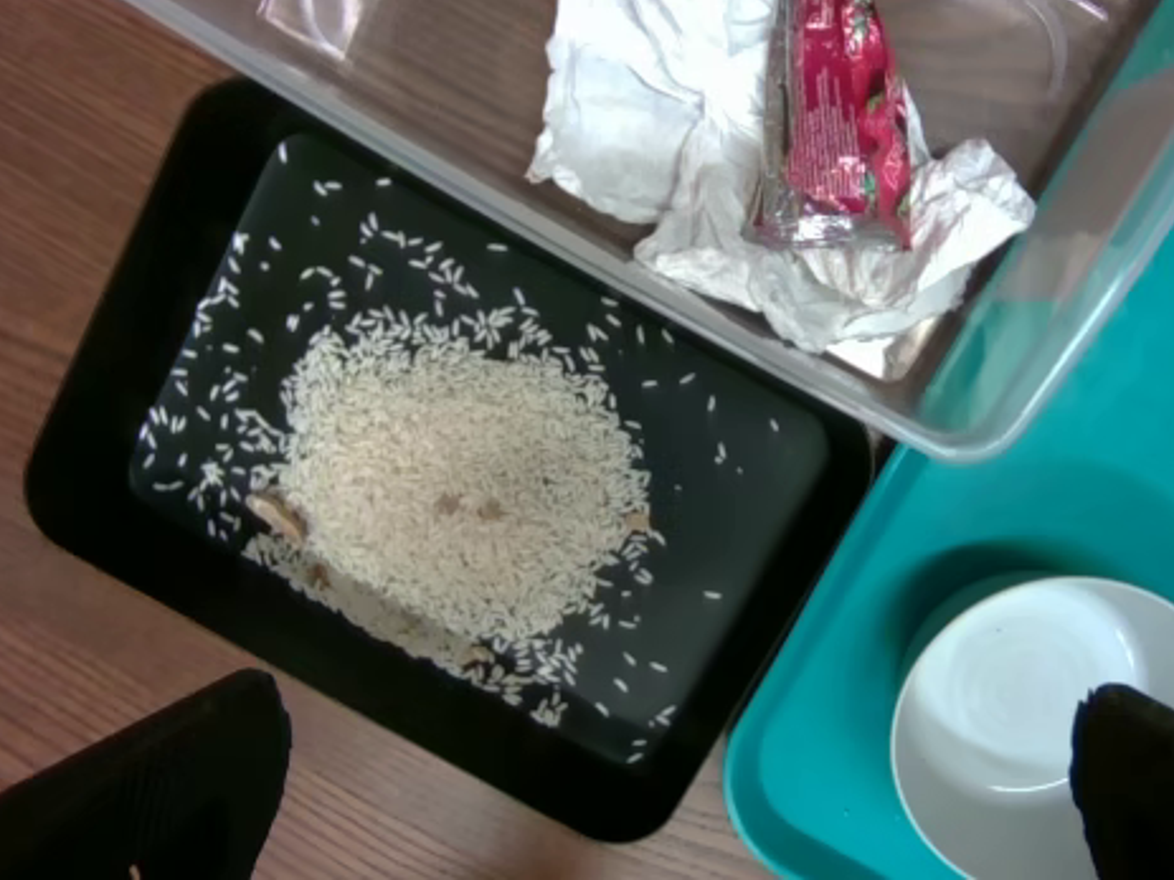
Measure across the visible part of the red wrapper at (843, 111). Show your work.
True size ≈ 4.5 cm
Endpoints: (766, 108), (906, 114)
Size in the image = √((906 − 766)² + (114 − 108)²) = 140 px
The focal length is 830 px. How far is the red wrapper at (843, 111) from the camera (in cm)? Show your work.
Depth = focal length × true size ÷ size in the image = 830 × 4.5 ÷ 140 = 26.7 cm
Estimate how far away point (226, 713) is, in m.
0.083
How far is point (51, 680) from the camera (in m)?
0.351
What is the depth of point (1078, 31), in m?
0.298
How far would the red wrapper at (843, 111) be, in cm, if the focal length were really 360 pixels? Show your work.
Depth = focal length × true size ÷ size in the image = 360 × 4.5 ÷ 140 = 11.6 cm
